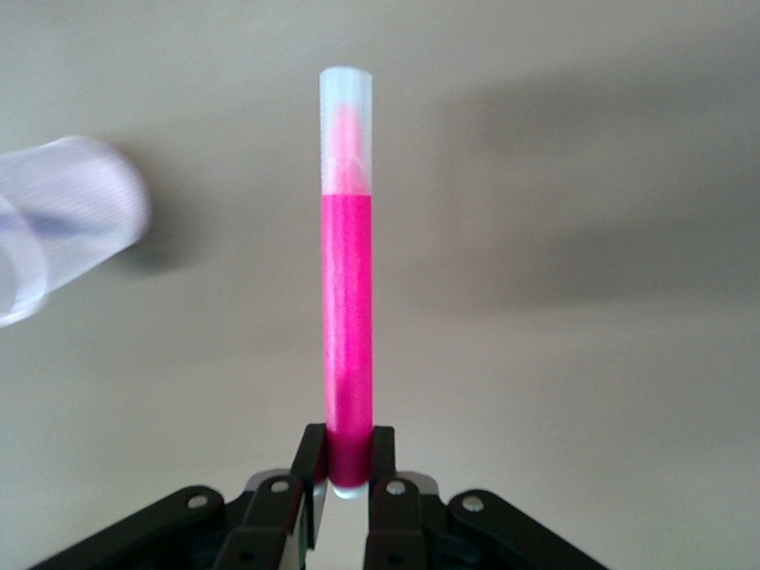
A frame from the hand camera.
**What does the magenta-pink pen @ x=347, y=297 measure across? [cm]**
1.6 cm

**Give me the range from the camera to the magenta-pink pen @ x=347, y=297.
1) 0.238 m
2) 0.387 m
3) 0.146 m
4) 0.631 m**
3

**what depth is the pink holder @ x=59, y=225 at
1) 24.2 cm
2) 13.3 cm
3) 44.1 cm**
1

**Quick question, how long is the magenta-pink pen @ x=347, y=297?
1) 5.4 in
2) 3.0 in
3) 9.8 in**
1

